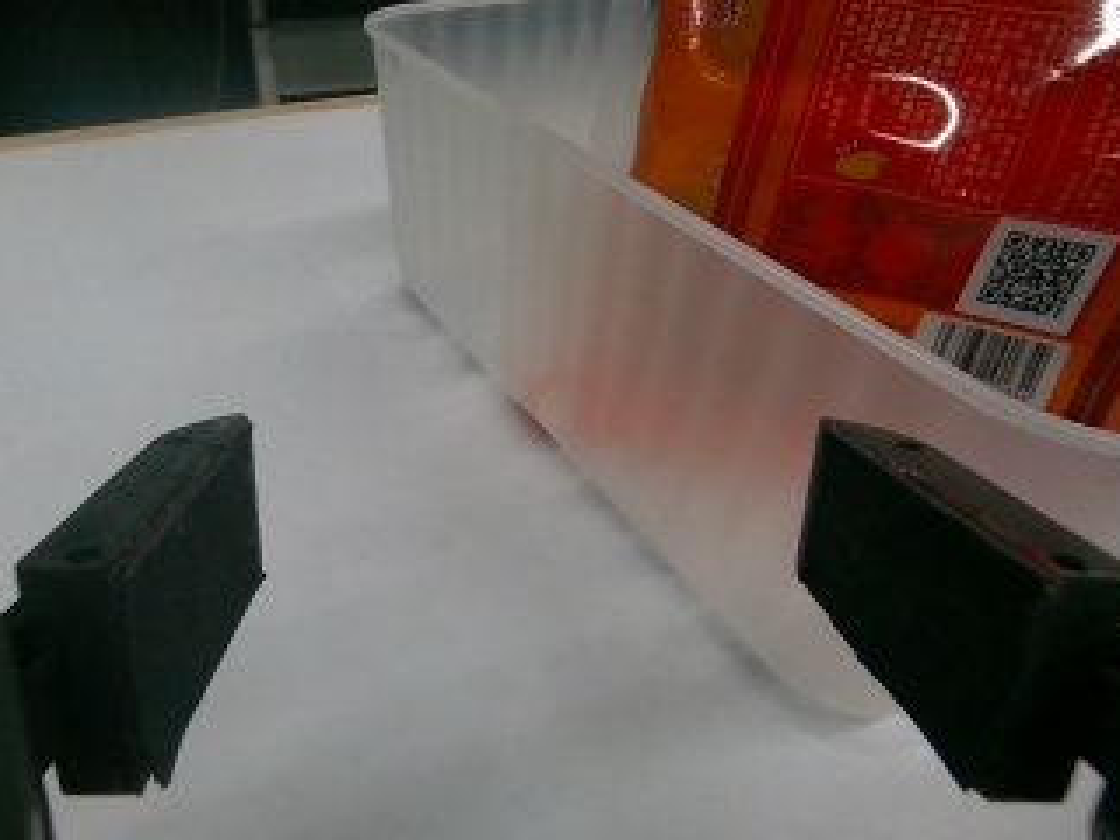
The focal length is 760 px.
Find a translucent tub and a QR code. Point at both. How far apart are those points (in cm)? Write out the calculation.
Translucent tub: at (628, 330), depth ~ 18.1 cm
QR code: at (1044, 274), depth ~ 18.6 cm
Gap in the image plane ~ 10.5 cm
Depth gap = 18.6 - 18.1 = 0.5 cm
Straight-line distance = sqrt(gap in the image plane**2 + depth gap**2) = sqrt(10.5**2 + 0.5**2) = 10.5 cm
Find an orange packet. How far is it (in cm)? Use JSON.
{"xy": [943, 159], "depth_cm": 18.5}
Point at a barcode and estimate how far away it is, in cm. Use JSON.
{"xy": [995, 355], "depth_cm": 19.6}
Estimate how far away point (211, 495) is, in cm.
8.1
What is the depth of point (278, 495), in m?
0.215
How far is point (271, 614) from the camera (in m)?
0.187
